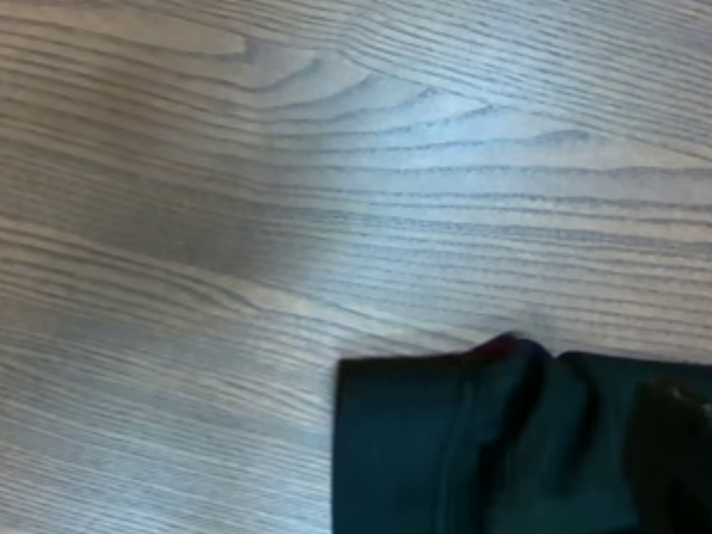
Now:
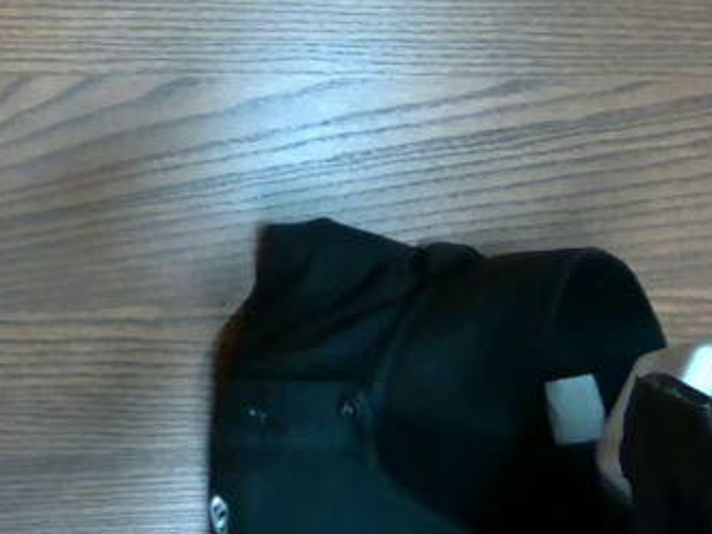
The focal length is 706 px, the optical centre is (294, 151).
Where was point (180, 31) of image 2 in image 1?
[586, 84]
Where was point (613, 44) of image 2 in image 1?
out of view
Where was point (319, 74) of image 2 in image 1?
[703, 160]
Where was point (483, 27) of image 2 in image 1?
out of view
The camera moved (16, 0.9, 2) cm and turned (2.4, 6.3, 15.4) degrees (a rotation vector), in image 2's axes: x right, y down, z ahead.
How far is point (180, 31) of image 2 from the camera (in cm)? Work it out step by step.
Same point in image 1: (586, 84)
Lens distortion: small
With the camera's turn undone = (586, 84) rotated by (-2.4, -6.3, -15.4) degrees = (476, 53)
Shift in x = 476 − 180 = 296 px
Pixels from centre = 476 − 294 = 182 px
Depth = (focal length × move right − pixels from centre × move ahead) / shift = (706 × 16 − 182 × 2) / 296 = (11296 − 364) / 296 = 10932 / 296 = 36.9 cm
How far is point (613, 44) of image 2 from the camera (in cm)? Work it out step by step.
Same point in image 1: out of view, so can't triangulate
Depth ≈ 39.9 cm
